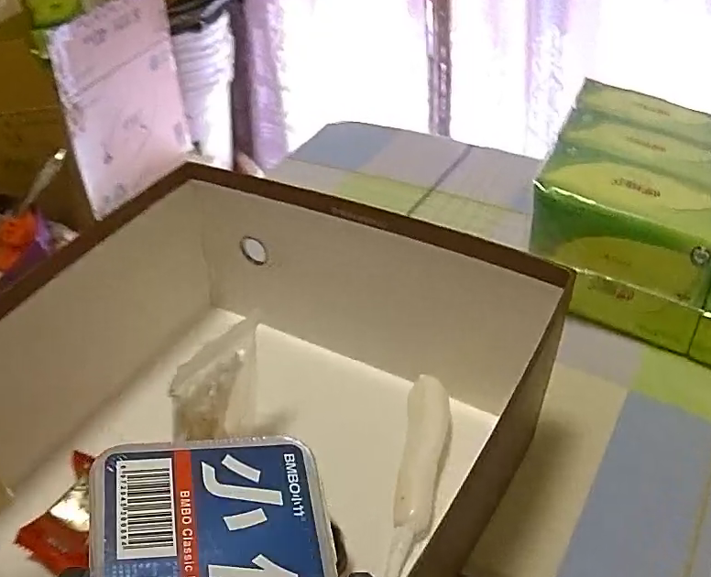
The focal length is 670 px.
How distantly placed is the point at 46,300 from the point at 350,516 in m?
0.197

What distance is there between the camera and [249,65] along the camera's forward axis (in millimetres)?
1621

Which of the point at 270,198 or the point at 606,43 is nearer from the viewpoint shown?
the point at 270,198

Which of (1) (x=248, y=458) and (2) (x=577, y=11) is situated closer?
(1) (x=248, y=458)

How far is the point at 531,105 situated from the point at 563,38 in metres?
0.174

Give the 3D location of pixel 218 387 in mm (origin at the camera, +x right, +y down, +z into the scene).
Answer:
(-70, 51, 344)

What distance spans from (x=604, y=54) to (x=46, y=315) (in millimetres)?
1360

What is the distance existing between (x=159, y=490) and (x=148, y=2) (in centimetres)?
130.3

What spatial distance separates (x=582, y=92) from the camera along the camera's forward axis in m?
0.562

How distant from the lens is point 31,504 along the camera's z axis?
0.327 m

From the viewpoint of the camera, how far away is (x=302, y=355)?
435 mm

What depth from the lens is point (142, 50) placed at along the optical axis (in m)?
1.226

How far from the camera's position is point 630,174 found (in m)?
0.447

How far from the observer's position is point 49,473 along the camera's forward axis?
34.5 cm

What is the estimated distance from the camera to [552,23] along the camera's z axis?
1358 millimetres

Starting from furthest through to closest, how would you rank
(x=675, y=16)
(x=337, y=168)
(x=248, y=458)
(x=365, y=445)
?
(x=675, y=16) → (x=337, y=168) → (x=365, y=445) → (x=248, y=458)

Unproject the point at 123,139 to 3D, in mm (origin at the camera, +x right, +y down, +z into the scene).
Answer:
(-414, -287, 1194)

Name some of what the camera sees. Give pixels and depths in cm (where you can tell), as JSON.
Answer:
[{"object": "red wrapper", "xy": [60, 529]}, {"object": "checked tablecloth", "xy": [678, 520], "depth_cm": 33.8}]
